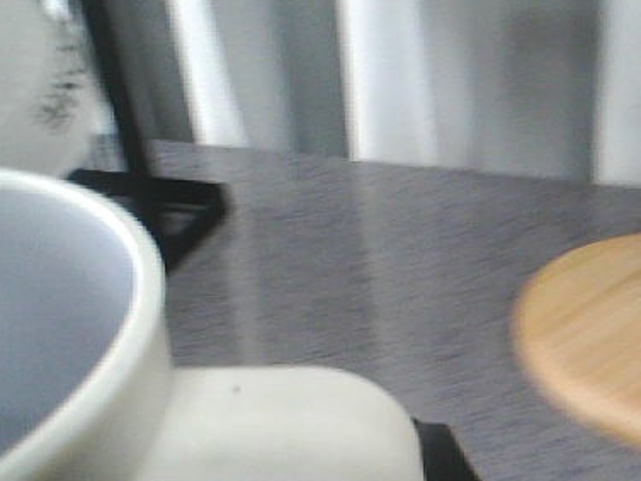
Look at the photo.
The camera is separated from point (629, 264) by 32.3 cm.
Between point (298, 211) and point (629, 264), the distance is 16.5 cm.
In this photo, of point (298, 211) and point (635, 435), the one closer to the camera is point (635, 435).
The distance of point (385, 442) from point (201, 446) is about 1.7 cm.
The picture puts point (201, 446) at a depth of 7.5 cm.
